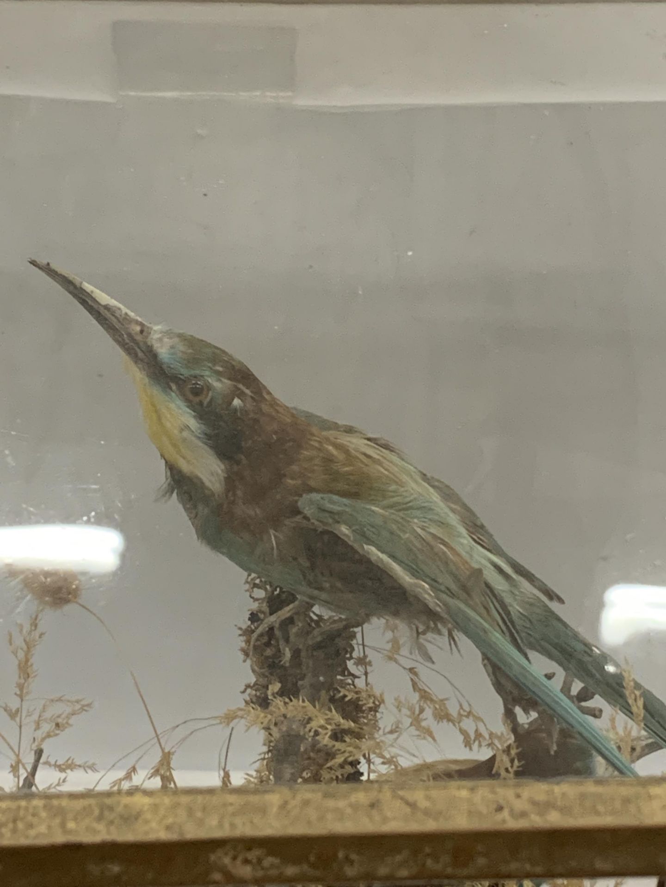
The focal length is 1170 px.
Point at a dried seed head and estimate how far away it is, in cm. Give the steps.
Pixel: (50, 586)
Opposite edges: (7, 571), (80, 594)
Apparent span = √((80 - 7)² + (594 - 571)²) = 77 px
True span ≈ 2.0 cm
Distance from the camera = focal length · true span / apparent span = 1170 · 2.0 / 77 = 30.4 cm
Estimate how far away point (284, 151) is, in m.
0.350
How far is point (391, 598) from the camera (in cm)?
30.3
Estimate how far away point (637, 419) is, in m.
0.328
